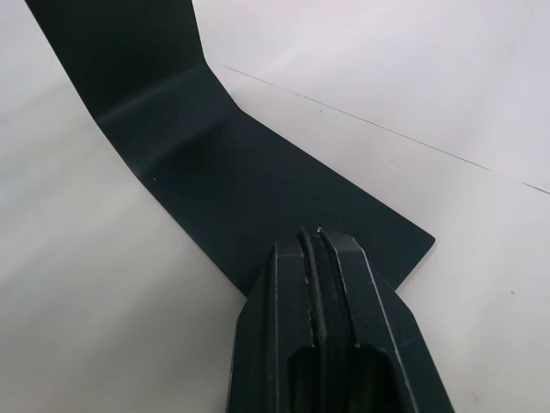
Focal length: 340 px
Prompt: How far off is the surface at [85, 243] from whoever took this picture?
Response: Around 11.5 cm.

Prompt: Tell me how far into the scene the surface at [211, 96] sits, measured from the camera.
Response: Around 14.0 cm.

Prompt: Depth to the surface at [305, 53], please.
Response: Around 17.9 cm.

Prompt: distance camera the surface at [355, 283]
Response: Around 6.6 cm.

